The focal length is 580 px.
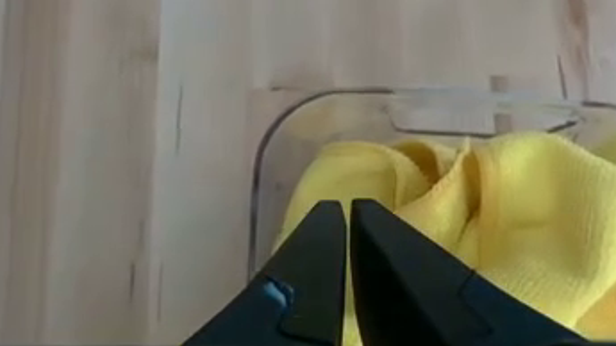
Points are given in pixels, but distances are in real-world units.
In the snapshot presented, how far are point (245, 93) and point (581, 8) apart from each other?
8.05 inches

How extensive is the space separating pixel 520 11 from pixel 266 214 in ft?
0.61

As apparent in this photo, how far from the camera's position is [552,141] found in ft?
0.67

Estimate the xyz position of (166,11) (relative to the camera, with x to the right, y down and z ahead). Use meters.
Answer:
(-0.072, -0.083, 0.293)

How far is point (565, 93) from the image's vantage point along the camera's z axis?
323mm

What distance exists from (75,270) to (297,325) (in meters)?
0.23

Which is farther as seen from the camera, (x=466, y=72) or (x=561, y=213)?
(x=466, y=72)

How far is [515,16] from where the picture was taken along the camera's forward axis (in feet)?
1.07

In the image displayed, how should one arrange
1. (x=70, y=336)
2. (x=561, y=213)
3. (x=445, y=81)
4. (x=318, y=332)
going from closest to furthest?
(x=318, y=332) < (x=561, y=213) < (x=70, y=336) < (x=445, y=81)

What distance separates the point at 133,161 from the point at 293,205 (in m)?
0.09

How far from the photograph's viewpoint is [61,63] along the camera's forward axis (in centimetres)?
28.0

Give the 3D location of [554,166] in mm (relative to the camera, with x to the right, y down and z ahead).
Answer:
(85, -2, 201)

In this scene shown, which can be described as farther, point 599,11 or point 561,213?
point 599,11

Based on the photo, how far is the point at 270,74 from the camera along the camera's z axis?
11.66 inches

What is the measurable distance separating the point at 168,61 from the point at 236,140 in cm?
5.2

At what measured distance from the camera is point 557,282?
0.612ft

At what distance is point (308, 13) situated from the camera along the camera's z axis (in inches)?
12.05

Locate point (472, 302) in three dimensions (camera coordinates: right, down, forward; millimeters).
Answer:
(19, 15, 68)

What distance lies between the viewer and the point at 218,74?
0.29 m

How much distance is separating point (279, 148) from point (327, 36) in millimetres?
67

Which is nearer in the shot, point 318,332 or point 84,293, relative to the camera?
point 318,332

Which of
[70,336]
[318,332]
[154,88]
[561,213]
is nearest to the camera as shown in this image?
[318,332]

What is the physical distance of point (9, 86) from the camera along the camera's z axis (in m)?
0.27
